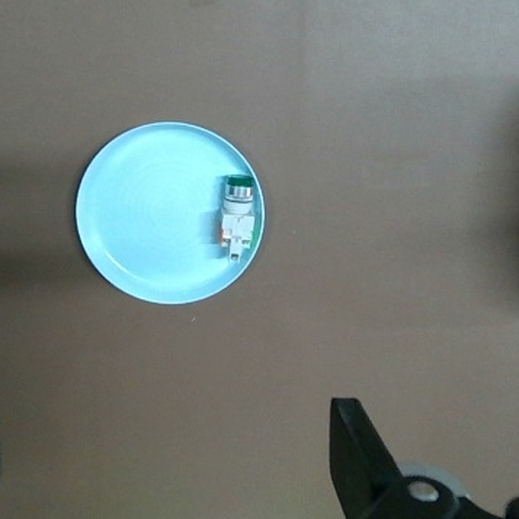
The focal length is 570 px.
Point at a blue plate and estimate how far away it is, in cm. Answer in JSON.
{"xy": [150, 194], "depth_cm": 56.4}
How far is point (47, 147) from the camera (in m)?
0.556
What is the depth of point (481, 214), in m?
0.570
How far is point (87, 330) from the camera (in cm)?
60.1
